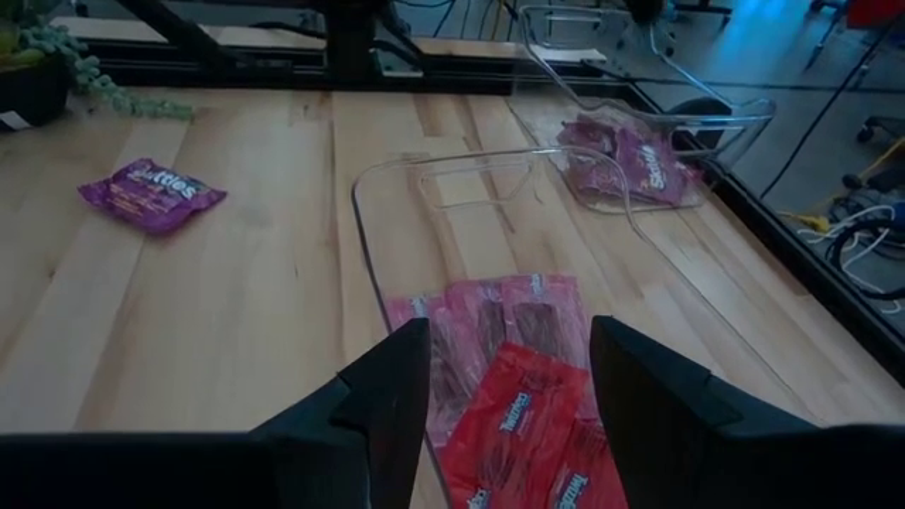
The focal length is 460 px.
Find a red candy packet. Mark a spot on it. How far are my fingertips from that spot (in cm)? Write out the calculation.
Where the fingertips would meet: at (500, 336), depth ≈ 10.9 cm
Red candy packet: at (501, 454), depth ≈ 23.6 cm
Ahead = object depth - fingertip depth = 23.6 - 10.9 = 12.7 cm
Right of the fingertips ≈ 1.3 cm
Down from the fingertips ≈ 8.2 cm
Total distance = √(ahead² + right² + down²) = √(12.7² + 1.3² + 8.2²) = 15.2 cm
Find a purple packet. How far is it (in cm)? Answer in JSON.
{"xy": [146, 195], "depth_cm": 35.0}
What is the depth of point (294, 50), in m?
0.553
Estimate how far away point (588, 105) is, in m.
0.593
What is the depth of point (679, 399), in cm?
6.6
